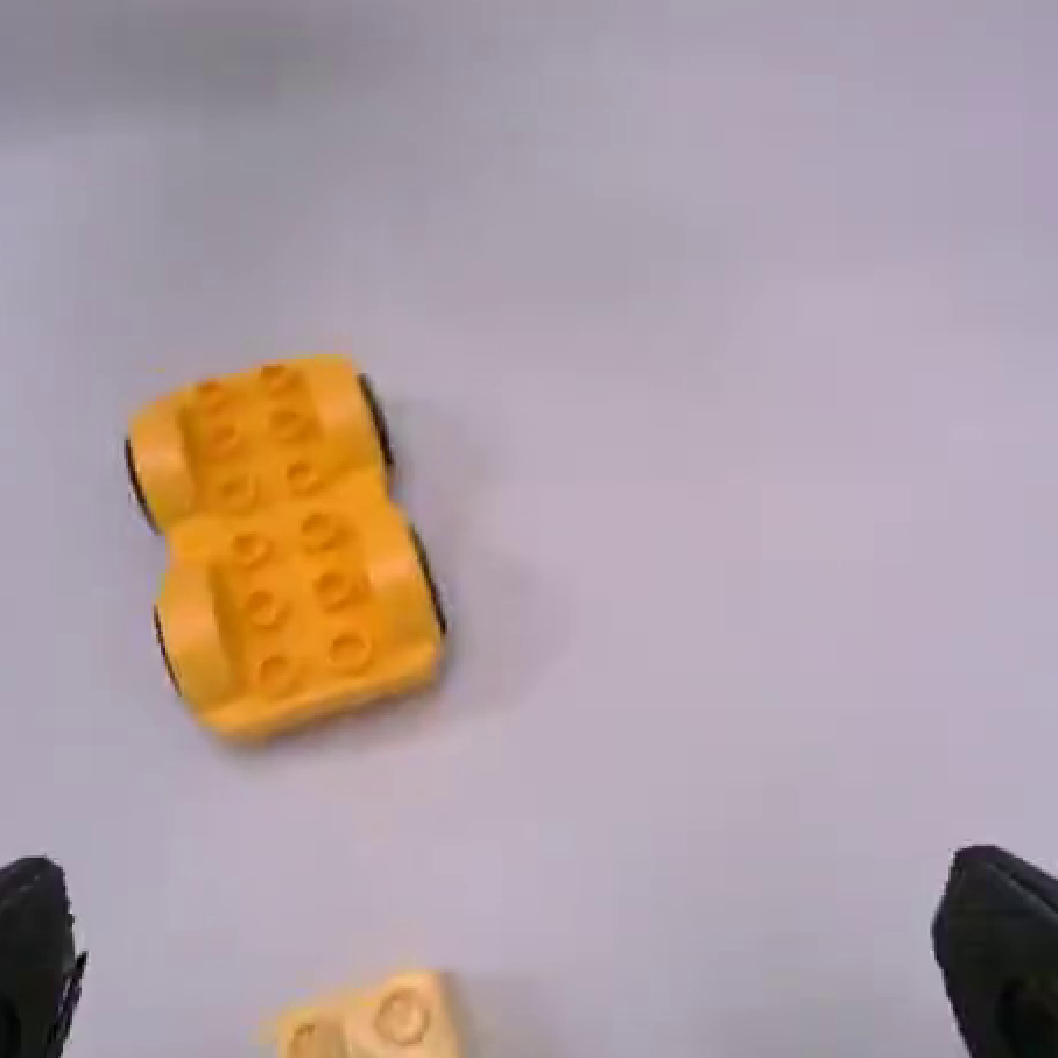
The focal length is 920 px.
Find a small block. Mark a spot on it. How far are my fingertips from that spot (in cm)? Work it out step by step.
Where the fingertips would meet: at (510, 905), depth ≈ 9.5 cm
Small block: at (376, 1047), depth ≈ 15.9 cm
Ahead = object depth - fingertip depth = 15.9 - 9.5 = 6.4 cm
Right of the fingertips ≈ -2.3 cm
Down from the fingertips ≈ 4.9 cm
Straight-line distance = sqrt(ahead^2 + right^2 + down^2) = sqrt(6.4^2 + (-2.3)^2 + 4.9^2) = 8.4 cm
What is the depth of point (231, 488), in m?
0.21
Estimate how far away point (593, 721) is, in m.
0.21
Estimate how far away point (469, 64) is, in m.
0.33
